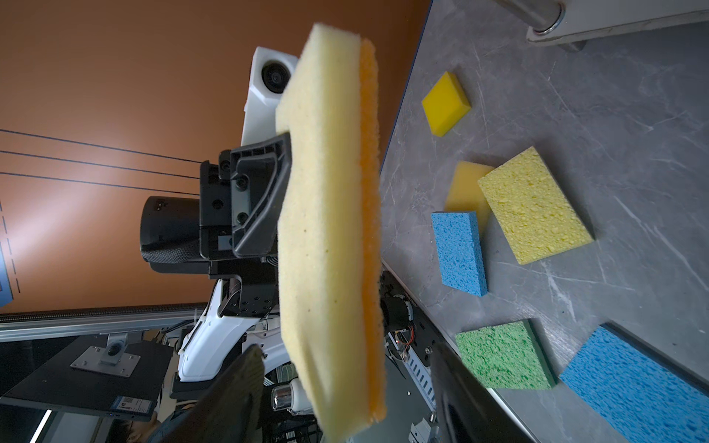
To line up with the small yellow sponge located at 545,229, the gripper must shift right.
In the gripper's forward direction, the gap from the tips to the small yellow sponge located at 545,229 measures 196 mm.
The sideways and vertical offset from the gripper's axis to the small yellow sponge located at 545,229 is 243 mm to the right and 63 mm down.
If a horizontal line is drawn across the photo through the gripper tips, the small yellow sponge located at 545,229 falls above it.
